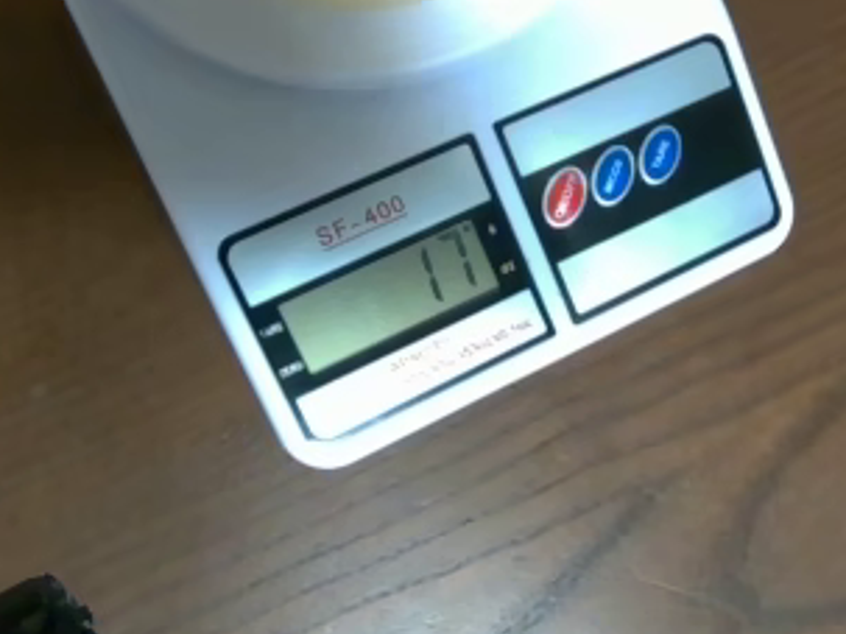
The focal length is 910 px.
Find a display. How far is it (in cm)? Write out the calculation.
Pixel: (434, 277)
Endpoints: (293, 341), (483, 253)
Apparent span = sqrt((483 - 293)^2 + (341 - 253)^2) = 209 px
True span ≈ 5.1 cm
Distance = focal length * true span / apparent span = 910 * 5.1 / 209 = 22.2 cm
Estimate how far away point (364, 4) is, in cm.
18.0
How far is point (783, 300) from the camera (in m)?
0.267
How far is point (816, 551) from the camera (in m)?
0.269
